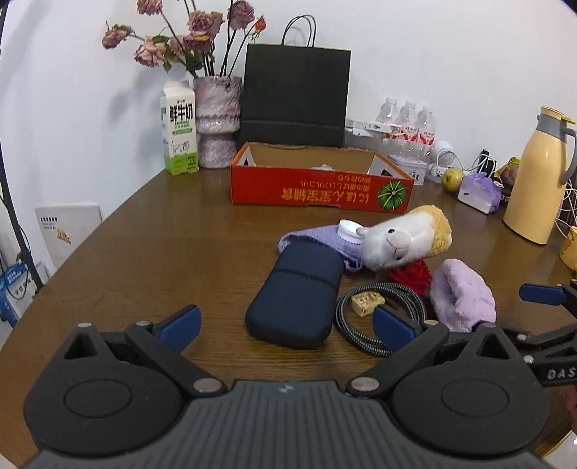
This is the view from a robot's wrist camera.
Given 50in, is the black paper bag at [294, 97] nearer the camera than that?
Yes
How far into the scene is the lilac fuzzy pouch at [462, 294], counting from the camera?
20.6cm or so.
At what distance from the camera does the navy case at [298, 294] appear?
It's 23.8cm away.
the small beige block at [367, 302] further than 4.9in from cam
Yes
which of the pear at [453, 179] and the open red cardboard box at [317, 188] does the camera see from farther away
The pear.
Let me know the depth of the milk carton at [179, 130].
It's 56.6cm away.
